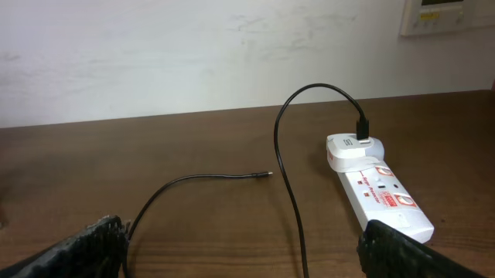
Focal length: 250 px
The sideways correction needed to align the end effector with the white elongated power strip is 15.6 cm to the right.
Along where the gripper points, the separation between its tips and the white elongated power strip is 16.0 cm.
